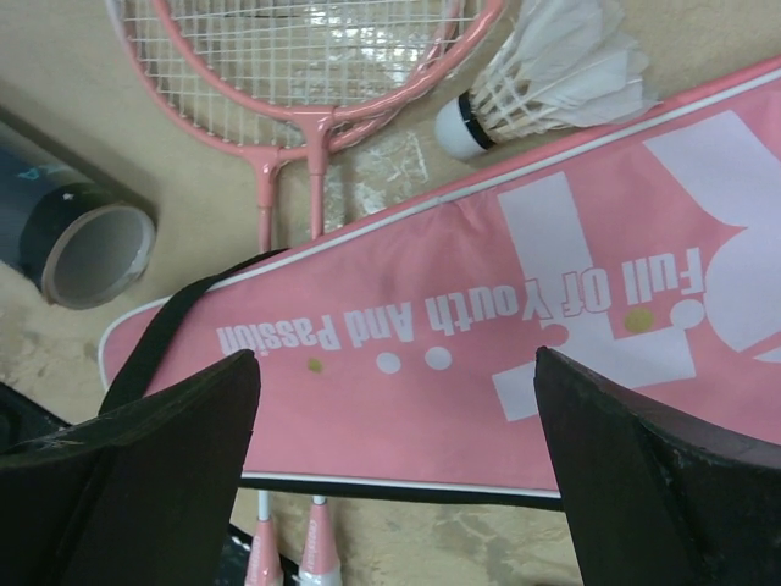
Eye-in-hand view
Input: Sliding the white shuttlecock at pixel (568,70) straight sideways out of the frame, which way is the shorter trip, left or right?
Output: right
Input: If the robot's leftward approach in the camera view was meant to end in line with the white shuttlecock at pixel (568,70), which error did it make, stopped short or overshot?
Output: overshot
